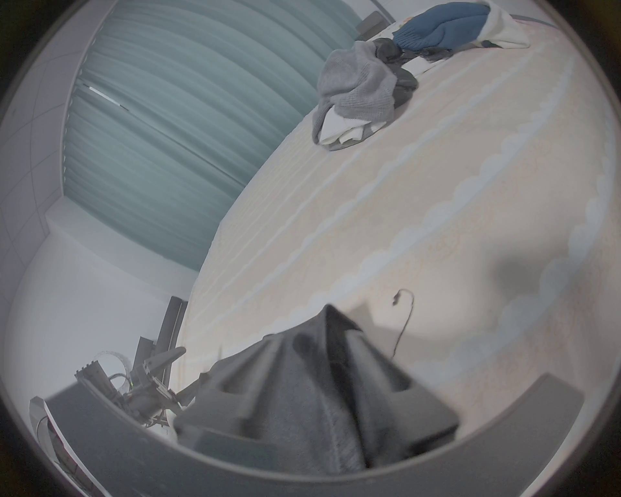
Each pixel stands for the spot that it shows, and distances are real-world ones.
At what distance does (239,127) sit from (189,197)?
847 millimetres

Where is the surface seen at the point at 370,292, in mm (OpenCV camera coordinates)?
(41, 30, 109)

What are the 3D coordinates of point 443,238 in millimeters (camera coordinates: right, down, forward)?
(82, -7, 87)

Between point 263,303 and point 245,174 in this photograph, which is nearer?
point 263,303

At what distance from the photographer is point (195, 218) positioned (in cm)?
158.1

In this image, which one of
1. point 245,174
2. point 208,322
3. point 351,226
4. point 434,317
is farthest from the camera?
point 245,174

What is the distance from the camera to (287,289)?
7.14 inches

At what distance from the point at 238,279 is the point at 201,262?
7.296ft

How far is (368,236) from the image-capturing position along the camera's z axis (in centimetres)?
13.2

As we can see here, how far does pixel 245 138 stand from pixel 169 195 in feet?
3.265

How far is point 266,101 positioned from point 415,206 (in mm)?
1414

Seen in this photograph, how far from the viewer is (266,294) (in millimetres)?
210

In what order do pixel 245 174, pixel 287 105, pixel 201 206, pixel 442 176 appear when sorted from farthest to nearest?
pixel 201 206 → pixel 245 174 → pixel 287 105 → pixel 442 176

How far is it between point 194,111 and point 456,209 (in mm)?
1653

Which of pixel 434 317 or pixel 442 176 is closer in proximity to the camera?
pixel 434 317

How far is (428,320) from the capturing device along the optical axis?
75 millimetres

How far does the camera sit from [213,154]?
118.0 centimetres

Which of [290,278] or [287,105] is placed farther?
[287,105]

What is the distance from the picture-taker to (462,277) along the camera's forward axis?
0.071 m

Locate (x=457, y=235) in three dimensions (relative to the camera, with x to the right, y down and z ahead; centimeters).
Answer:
(8.8, -0.8, 8.1)

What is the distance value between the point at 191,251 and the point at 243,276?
7.020 feet

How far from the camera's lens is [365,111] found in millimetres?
176

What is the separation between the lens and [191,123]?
37.80 inches
